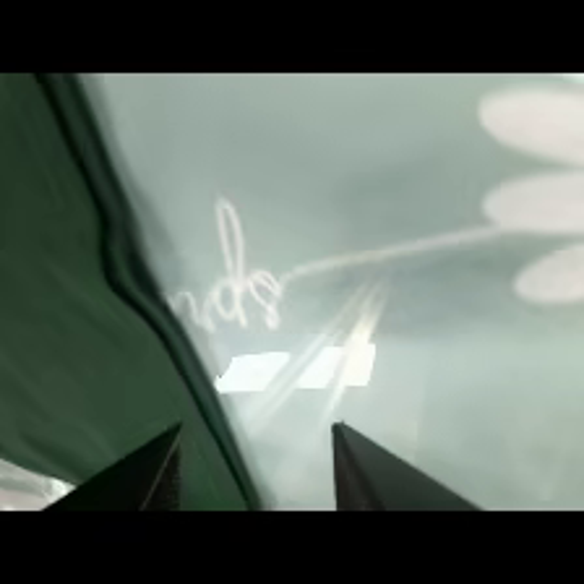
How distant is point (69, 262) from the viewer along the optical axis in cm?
25.5

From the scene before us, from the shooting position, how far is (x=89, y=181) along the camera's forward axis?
0.714 feet

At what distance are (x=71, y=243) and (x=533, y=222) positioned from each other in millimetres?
176

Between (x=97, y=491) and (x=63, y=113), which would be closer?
(x=97, y=491)

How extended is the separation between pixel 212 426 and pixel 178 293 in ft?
0.237

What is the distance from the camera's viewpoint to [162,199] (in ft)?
0.669

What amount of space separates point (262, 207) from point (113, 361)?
0.130 meters

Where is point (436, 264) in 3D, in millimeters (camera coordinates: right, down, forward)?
(50, -16, 164)

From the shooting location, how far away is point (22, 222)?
10.08 inches

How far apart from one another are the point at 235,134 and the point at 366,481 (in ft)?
0.341

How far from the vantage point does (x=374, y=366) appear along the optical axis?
7.78 inches

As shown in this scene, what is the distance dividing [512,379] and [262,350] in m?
0.088

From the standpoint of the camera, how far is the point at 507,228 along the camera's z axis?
0.484 ft

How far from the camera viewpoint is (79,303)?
10.59 inches

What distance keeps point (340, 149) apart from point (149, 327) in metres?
0.124

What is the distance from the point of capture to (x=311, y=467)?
0.827ft

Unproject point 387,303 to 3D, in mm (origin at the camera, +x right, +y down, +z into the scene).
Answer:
(40, -6, 180)

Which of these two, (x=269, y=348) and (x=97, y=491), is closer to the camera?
(x=97, y=491)

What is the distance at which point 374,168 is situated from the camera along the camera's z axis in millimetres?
157

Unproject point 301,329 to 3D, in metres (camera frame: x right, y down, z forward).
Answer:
(0.016, 0.002, 0.206)

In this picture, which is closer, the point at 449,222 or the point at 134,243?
the point at 449,222
